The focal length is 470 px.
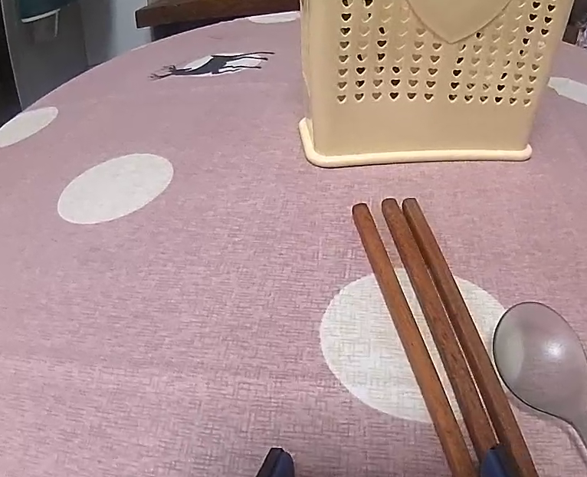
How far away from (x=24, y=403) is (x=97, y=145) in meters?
0.200

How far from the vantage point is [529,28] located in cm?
20.3

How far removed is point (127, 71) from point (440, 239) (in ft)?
1.215

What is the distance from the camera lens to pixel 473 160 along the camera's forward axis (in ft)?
0.818

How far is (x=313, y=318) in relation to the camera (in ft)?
0.542

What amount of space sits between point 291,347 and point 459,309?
0.060m

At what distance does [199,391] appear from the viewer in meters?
0.144

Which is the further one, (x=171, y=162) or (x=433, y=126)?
(x=171, y=162)

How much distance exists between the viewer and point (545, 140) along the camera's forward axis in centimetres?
27.3

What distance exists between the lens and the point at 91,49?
2.983 ft

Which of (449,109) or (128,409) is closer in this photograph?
(128,409)

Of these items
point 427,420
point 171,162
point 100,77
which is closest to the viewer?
point 427,420

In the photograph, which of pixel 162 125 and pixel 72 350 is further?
pixel 162 125

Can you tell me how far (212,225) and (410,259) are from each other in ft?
0.296

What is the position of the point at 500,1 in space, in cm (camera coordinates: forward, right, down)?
(18.9, 8.9, -11.8)

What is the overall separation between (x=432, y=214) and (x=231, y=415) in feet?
0.421

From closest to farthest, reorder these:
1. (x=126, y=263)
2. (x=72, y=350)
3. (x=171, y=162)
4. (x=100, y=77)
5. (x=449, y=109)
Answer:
(x=72, y=350) < (x=126, y=263) < (x=449, y=109) < (x=171, y=162) < (x=100, y=77)

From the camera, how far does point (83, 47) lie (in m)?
0.894

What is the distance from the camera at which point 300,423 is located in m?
0.132

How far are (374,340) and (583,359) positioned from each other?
72 millimetres

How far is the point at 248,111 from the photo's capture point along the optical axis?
0.313 m

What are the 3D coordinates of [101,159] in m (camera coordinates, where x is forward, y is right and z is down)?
(0.282, -0.123, -0.054)

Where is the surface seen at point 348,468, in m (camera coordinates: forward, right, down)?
(0.119, 0.014, 0.064)
